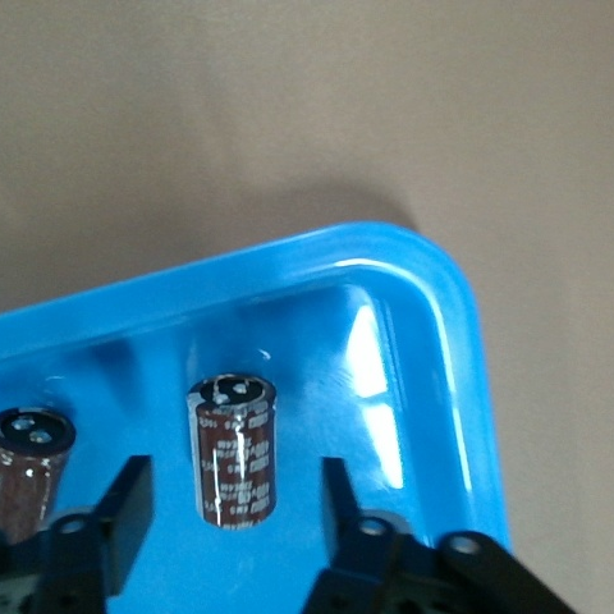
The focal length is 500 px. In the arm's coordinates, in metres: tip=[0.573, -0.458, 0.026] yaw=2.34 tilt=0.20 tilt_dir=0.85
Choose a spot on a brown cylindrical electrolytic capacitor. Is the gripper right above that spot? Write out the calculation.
Brown cylindrical electrolytic capacitor: pixel (233, 448)
Going straight down, the gripper lands at: (235, 499)
Error right in the image ≈ 0.000 m
Error up in the image ≈ 0.019 m
Image right, in the arm's axes = (cos(yaw), sin(yaw)) = (cos(2.34), sin(2.34)) = (-0.696, 0.718)
Image up, in the arm's axes = (-sin(yaw), cos(yaw)) = (-0.718, -0.696)
Move = error right × image right + error up × image up = 0.000 × (-0.696, 0.718) + 0.019 × (-0.718, -0.696) = (-0.014, -0.013) m
Goal = tip + move = (0.573, -0.458) + (-0.014, -0.013) = (0.559, -0.471) m
Length of the move = √((-0.014)² + (-0.013)²) = 0.019 m
Lined up (within 0.02 m)? 0.019 < 0.02, so yes
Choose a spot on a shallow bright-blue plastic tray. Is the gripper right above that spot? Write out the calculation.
Shallow bright-blue plastic tray: pixel (454, 384)
Going straight down, the gripper lands at: (235, 499)
Error right in the image ≈ 0.069 m
Error up in the image ≈ 0.040 m
Image right, in the arm's axes = (cos(yaw), sin(yaw)) = (cos(2.34), sin(2.34)) = (-0.696, 0.718)
Image up, in the arm's axes = (-sin(yaw), cos(yaw)) = (-0.718, -0.696)
Move = error right × image right + error up × image up = 0.069 × (-0.696, 0.718) + 0.040 × (-0.718, -0.696) = (-0.077, 0.022) m
Goal = tip + move = (0.573, -0.458) + (-0.077, 0.022) = (0.496, -0.436) m
Length of the move = √((-0.077)² + 0.022²) = 0.080 m
Lined up (within 0.02 m)? 0.080 ≥ 0.02, so no
